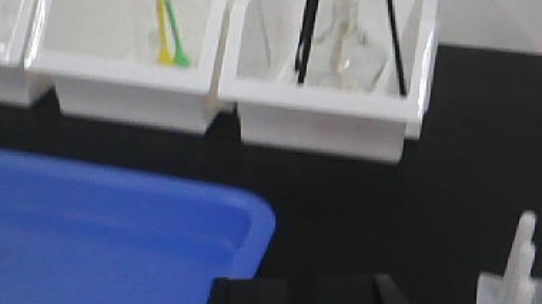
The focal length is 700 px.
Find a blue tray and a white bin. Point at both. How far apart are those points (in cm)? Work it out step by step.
Blue tray: pixel (24, 291), depth ≈ 41.4 cm
White bin: pixel (94, 44), depth ≈ 62.9 cm
Gap in the image plane ≈ 17.5 cm
Depth gap = 62.9 - 41.4 = 21.5 cm
Distance = sqrt(gap in the image plane^2 + depth gap^2) = sqrt(17.5^2 + 21.5^2) = 27.7 cm
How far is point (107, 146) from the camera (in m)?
0.562
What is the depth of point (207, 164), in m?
0.542
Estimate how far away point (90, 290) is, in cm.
41.7
